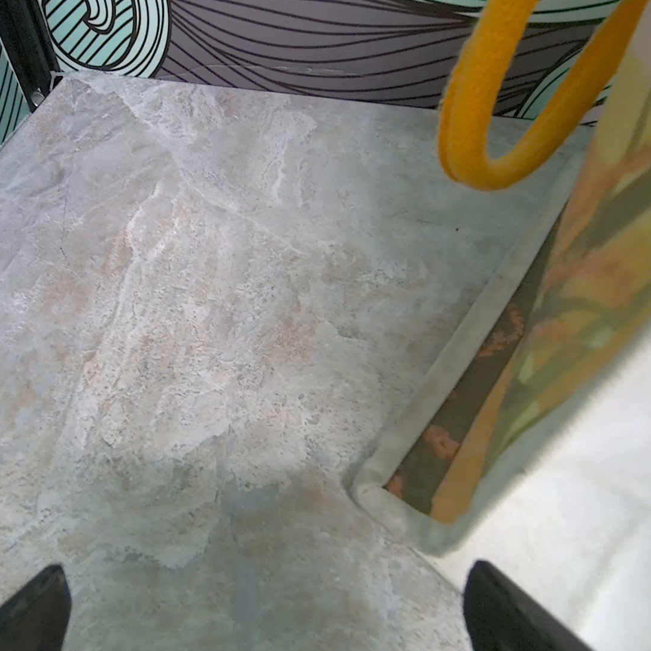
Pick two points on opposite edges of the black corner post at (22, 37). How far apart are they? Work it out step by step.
Physical size ≈ 4.0 cm
Edge pixels: (3, 46), (45, 29)
Apparent size = √((45 - 3)² + (46 - 29)²) = 45 px
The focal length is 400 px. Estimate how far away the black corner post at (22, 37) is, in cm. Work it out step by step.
Depth = focal length × physical size / apparent size = 400 × 4.0 / 45 = 35.6 cm
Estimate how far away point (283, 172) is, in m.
0.286
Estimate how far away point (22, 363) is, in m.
0.198
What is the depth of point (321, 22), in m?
0.337
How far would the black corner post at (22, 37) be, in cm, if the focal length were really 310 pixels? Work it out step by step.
Depth = focal length × physical size / apparent size = 310 × 4.0 / 45 = 27.6 cm
